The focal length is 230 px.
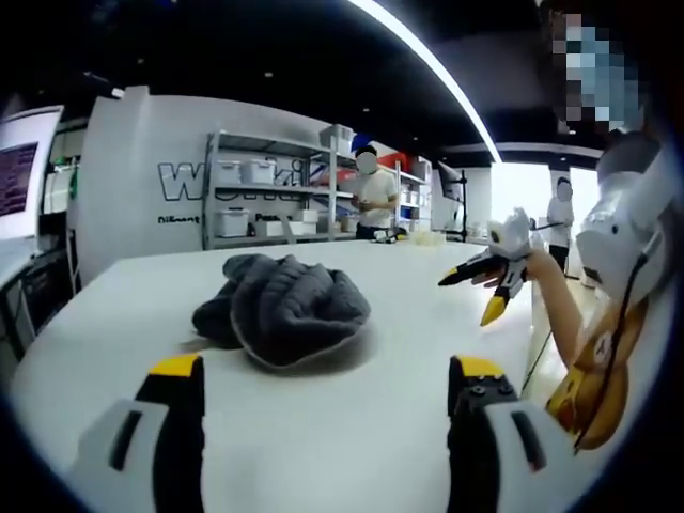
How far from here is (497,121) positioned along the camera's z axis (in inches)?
116.54

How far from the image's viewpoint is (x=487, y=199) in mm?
4864

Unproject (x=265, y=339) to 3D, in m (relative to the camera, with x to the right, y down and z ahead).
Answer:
(-0.069, 0.084, 0.204)

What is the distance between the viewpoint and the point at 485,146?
13.772ft

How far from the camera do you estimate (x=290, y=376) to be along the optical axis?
0.205 m

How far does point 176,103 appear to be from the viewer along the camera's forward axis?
6.032 ft

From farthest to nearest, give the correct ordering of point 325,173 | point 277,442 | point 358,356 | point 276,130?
1. point 325,173
2. point 276,130
3. point 358,356
4. point 277,442

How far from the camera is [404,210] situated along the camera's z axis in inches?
190.50

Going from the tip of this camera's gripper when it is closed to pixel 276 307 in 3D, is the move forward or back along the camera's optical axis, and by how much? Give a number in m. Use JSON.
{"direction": "forward", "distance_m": 0.098}

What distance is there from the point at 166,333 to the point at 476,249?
153.7cm

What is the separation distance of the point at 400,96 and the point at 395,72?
65.7 centimetres

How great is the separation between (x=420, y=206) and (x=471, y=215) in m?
1.739

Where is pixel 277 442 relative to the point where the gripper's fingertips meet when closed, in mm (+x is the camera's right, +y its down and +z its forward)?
(-41, 91, -5)

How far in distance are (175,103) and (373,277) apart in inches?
126.25

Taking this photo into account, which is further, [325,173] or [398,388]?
[325,173]

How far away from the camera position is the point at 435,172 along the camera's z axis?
5.288 m

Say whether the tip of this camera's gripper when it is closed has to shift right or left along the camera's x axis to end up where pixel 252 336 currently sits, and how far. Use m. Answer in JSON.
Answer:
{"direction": "left", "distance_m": 0.081}

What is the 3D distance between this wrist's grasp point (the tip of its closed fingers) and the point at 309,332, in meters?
0.090

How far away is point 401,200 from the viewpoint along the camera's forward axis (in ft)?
14.009

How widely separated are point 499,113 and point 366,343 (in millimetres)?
4758

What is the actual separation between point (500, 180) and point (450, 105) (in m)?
3.013

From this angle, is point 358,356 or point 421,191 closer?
point 358,356

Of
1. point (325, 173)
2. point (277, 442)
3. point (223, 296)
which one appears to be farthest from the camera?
point (325, 173)

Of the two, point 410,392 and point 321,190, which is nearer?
point 410,392

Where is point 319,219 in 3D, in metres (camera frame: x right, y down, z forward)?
(-0.218, -0.463, 2.954)

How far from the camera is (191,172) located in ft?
7.257

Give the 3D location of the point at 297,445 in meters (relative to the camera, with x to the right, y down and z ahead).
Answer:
(-0.028, 0.142, 0.120)
